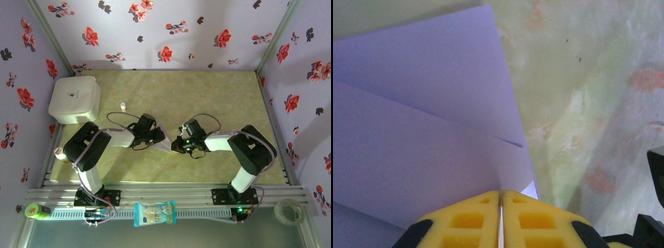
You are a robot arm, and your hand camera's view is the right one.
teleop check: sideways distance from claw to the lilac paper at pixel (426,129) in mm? left by 26
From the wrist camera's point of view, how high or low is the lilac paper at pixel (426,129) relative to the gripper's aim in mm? up by 37
